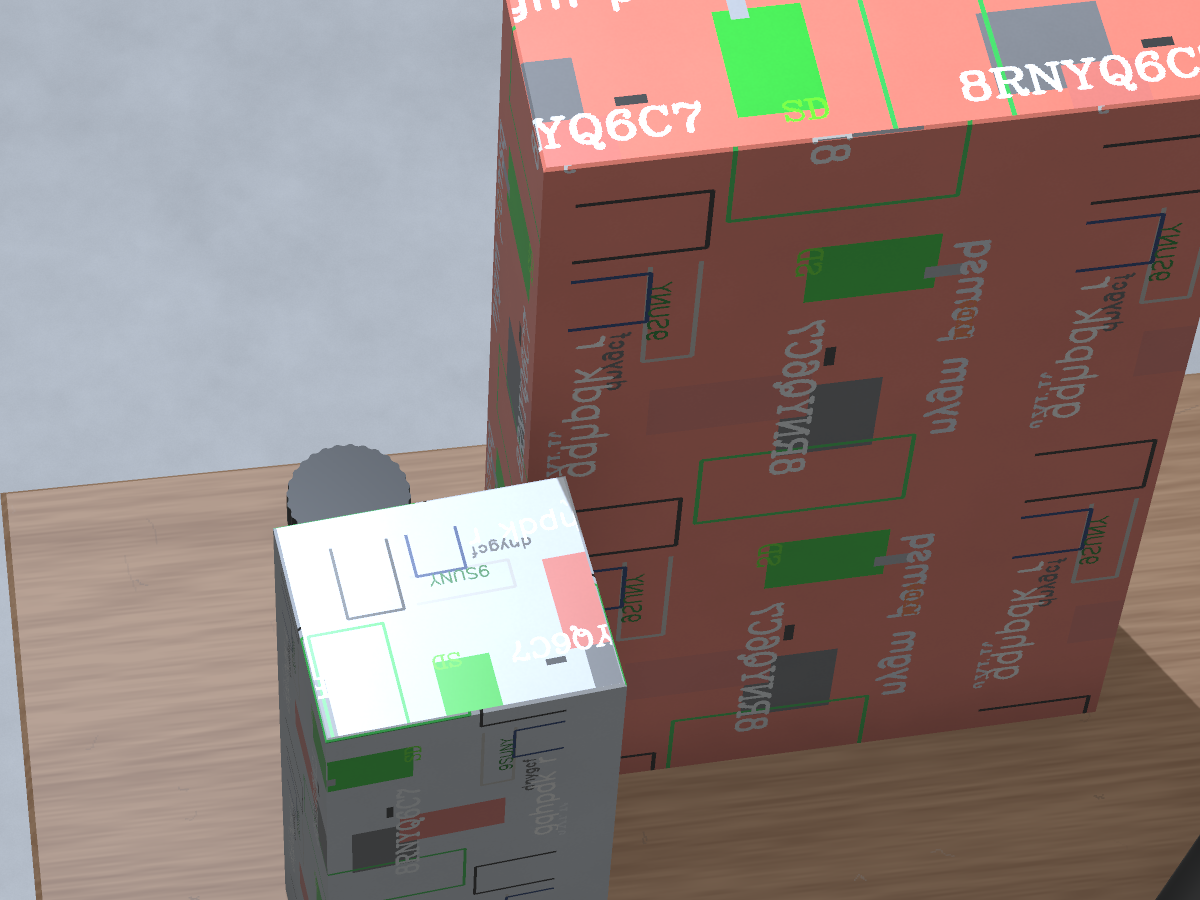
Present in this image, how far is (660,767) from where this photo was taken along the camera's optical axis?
130.1cm

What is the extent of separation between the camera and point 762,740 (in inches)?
51.11

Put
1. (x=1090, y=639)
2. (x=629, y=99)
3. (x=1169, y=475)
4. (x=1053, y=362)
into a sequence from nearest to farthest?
(x=629, y=99) < (x=1053, y=362) < (x=1090, y=639) < (x=1169, y=475)

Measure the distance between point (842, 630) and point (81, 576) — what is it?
248mm

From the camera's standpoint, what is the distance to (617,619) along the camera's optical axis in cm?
122.7

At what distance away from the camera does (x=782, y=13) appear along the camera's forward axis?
1.08 metres

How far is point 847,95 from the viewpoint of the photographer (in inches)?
42.07

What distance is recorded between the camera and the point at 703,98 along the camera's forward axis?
1.07 m

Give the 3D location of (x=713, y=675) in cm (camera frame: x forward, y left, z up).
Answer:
(126.2, -3.4, -6.7)

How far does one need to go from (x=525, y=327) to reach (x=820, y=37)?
4.50 inches

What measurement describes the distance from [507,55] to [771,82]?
72mm

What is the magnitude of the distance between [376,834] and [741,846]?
0.643 ft

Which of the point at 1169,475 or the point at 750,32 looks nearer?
the point at 750,32

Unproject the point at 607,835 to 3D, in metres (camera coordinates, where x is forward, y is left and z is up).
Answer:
(1.153, -0.002, -0.105)

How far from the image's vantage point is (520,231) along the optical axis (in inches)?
43.72

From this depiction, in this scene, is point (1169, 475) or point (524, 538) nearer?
point (524, 538)

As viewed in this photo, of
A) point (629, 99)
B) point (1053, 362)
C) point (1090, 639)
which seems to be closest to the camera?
point (629, 99)

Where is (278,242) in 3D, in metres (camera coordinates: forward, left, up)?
(2.491, 0.189, 0.122)

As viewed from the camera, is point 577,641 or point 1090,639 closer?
point 577,641

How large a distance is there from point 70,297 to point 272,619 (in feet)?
3.81

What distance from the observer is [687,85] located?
1068mm

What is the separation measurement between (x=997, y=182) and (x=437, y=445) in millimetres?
1340

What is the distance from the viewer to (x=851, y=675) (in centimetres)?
127.6
